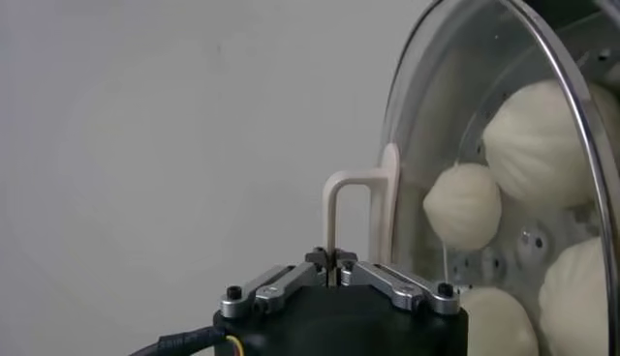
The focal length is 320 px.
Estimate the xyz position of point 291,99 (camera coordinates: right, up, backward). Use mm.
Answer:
(-34, 126, -490)

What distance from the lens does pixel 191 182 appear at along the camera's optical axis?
522 mm

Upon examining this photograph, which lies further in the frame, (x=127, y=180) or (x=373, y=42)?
(x=127, y=180)

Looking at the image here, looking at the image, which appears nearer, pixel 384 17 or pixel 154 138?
pixel 384 17

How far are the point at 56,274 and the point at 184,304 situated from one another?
22.8 centimetres

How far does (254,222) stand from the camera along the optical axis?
537mm

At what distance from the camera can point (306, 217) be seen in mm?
536

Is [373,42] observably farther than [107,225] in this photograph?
No

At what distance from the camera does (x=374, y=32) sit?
0.472 metres

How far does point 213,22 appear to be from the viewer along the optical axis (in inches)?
18.65

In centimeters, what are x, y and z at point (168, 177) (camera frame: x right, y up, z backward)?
(-23.9, 0.6, -52.3)

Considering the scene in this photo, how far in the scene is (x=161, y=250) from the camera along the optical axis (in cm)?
54.6

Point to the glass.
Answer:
[412,135]

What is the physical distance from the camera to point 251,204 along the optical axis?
1.737ft

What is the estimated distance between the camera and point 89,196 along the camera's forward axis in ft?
1.751

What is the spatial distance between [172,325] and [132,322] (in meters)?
0.073

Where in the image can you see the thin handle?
(330, 209)

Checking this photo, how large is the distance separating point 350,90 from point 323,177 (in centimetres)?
14.3

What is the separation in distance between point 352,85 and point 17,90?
0.535m
